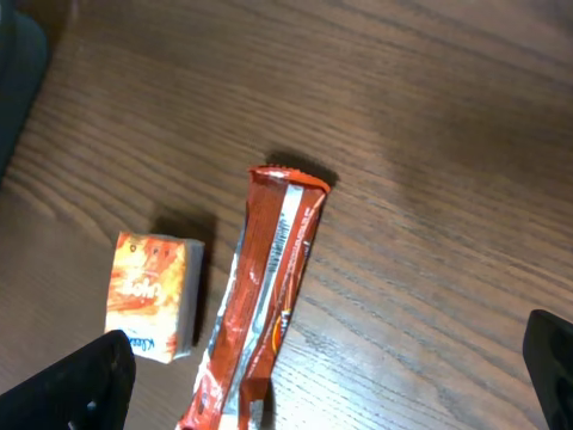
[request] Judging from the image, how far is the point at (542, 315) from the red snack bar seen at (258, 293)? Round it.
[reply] 16 cm
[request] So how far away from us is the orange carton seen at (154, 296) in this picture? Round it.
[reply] 24 cm
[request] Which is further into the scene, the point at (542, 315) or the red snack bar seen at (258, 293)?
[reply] the red snack bar seen at (258, 293)
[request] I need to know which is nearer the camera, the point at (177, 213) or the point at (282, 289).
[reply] the point at (282, 289)
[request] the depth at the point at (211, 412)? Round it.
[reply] 22 cm
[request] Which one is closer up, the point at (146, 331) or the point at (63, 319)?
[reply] the point at (146, 331)
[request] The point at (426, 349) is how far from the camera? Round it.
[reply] 21 cm
